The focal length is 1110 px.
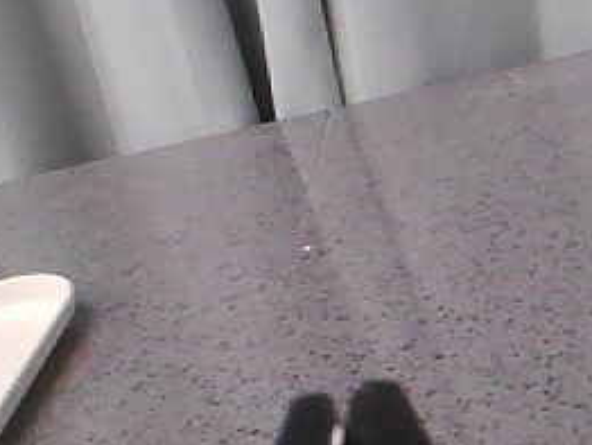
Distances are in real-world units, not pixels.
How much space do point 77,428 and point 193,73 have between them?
31.9 centimetres

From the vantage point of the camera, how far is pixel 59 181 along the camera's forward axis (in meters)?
0.653

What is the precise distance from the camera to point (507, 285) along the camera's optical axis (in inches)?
15.25

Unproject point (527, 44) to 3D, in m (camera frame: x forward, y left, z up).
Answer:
(0.676, -0.143, 0.110)

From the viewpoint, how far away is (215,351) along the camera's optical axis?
15.76 inches

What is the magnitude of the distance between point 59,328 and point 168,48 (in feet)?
0.848

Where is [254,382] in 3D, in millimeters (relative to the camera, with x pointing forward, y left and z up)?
(370, 14, -53)

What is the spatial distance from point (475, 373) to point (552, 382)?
2.6cm

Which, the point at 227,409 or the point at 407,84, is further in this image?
the point at 407,84

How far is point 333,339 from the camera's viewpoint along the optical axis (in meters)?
0.384

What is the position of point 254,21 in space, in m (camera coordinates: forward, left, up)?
(0.655, 0.025, 0.119)

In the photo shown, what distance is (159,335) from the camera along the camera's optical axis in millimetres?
425

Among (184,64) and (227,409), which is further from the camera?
(184,64)

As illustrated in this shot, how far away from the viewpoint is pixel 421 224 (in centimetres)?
45.8

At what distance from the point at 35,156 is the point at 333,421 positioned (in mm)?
613

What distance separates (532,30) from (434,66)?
70 millimetres

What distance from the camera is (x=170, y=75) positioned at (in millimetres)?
658

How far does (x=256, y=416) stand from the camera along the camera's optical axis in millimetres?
350

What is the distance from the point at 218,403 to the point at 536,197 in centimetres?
16.6

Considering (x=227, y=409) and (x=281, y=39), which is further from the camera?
(x=281, y=39)

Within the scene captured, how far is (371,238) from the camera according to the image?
457 millimetres
